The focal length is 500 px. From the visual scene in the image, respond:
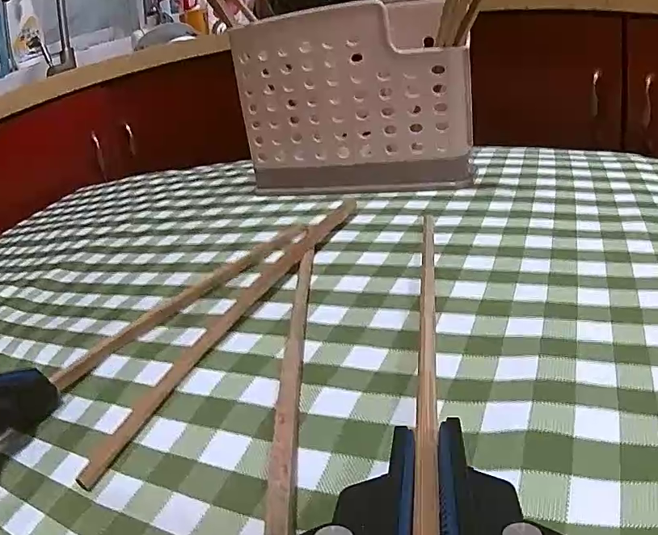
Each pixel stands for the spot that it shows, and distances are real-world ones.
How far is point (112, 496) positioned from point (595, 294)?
8.27 inches

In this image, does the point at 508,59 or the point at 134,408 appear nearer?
the point at 134,408

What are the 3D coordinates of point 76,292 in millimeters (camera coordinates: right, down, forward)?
(-176, 13, 310)

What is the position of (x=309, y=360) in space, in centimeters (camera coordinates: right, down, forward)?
(-0.8, 3.6, 19.2)

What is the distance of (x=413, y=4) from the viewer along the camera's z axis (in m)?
0.352

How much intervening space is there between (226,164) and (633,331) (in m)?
0.492

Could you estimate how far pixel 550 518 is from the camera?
0.106m

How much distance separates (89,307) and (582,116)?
2.034 feet

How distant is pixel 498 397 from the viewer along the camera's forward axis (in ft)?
0.498

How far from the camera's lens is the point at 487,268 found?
0.236m

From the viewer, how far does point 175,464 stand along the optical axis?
152mm

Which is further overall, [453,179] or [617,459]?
[453,179]

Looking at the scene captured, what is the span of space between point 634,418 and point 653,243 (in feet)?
0.482

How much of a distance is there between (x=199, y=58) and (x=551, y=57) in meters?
0.644

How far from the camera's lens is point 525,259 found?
0.239 m

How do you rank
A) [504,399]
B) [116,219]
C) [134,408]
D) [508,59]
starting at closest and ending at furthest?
[504,399] < [134,408] < [116,219] < [508,59]

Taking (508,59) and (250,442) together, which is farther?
(508,59)

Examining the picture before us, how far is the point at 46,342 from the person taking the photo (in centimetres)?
25.0

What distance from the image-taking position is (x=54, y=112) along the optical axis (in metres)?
0.720

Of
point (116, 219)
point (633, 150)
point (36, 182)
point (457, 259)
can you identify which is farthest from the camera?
point (36, 182)

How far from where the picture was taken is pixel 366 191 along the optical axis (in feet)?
1.231

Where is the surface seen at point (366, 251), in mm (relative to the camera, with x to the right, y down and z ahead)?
(21, -9, 276)

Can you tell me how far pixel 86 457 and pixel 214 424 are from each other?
0.178ft
